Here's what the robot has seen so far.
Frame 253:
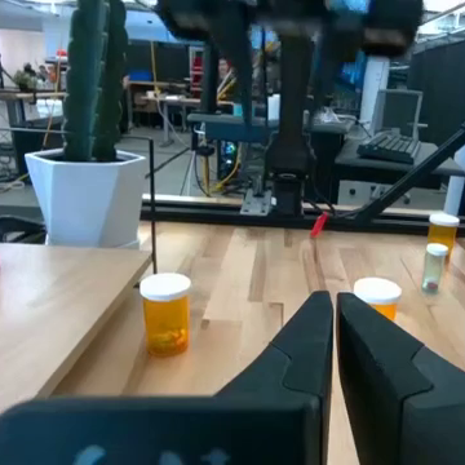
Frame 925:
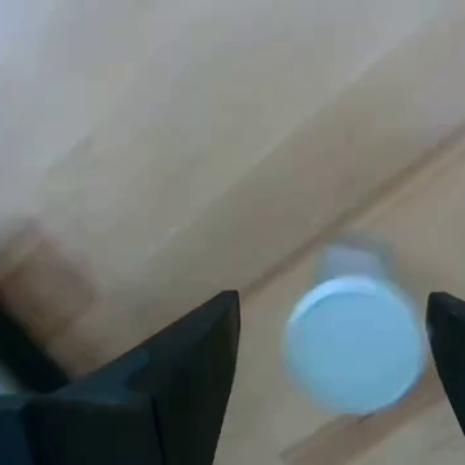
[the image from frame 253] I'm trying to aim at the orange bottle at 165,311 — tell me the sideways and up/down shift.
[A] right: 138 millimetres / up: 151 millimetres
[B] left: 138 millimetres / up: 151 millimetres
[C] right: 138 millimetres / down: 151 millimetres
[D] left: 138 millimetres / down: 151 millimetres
[D] left: 138 millimetres / down: 151 millimetres

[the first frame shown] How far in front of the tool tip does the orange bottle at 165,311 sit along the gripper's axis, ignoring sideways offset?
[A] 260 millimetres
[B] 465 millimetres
[A] 260 millimetres

